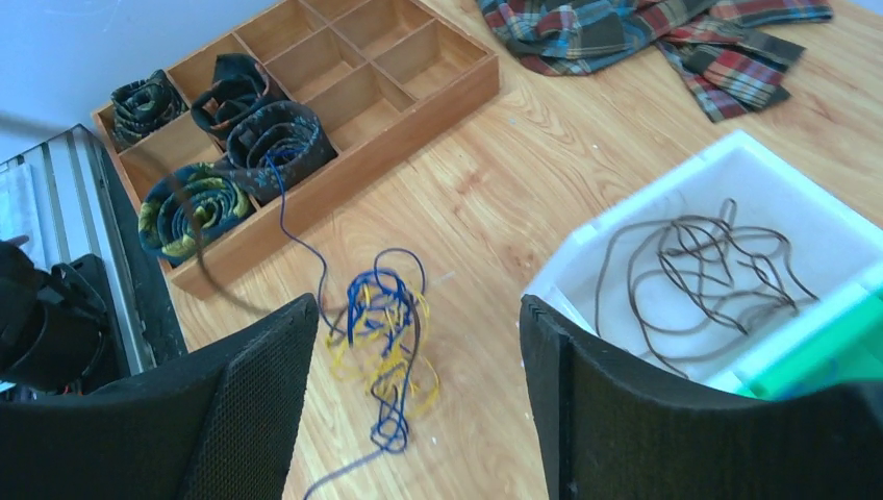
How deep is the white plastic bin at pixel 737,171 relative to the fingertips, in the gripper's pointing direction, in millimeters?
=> 154
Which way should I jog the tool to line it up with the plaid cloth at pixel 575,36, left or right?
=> right
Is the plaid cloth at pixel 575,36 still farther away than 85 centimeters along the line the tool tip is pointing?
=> Nope
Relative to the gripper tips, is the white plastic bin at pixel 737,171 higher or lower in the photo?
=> Higher
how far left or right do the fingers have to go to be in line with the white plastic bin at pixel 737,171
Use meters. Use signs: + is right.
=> 0.210
